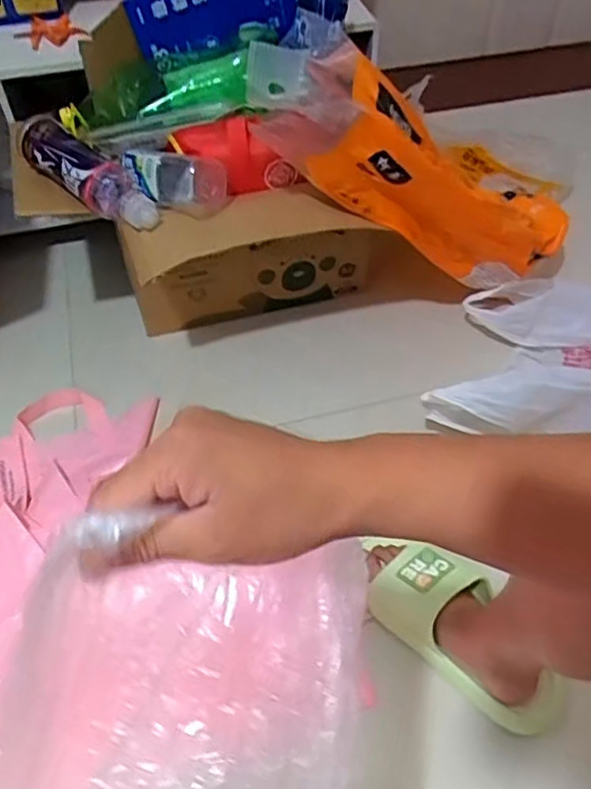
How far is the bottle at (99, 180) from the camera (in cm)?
86.0
